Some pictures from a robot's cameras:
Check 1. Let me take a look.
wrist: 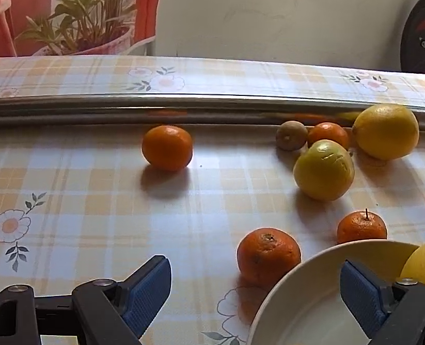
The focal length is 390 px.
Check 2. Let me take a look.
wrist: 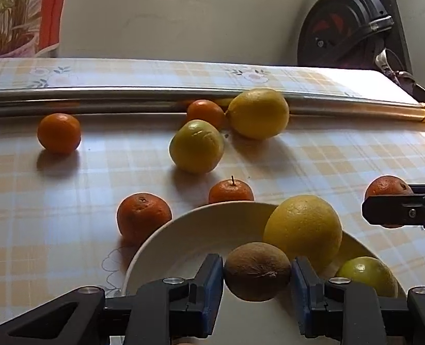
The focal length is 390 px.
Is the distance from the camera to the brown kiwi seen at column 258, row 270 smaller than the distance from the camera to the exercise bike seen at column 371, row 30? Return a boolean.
True
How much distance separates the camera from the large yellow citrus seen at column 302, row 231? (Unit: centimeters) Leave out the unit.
24.3
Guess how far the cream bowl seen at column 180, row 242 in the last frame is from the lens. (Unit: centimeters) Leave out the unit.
26.2
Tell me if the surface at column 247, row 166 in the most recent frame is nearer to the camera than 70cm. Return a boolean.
True
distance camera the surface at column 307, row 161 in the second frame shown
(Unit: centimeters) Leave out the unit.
40.2
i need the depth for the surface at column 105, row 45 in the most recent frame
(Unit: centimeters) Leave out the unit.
141.8
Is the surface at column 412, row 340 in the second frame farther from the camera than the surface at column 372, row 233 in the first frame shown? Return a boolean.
False
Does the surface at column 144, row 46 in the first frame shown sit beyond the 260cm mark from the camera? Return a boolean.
False
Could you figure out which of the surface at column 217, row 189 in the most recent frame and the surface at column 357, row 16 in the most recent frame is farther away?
surface at column 357, row 16 in the most recent frame
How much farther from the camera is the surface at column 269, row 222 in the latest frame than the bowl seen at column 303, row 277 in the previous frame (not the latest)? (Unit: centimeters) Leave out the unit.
4.0
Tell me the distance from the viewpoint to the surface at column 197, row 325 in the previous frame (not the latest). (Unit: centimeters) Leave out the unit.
21.5
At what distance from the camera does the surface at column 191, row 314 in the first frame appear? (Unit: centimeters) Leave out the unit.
22.1
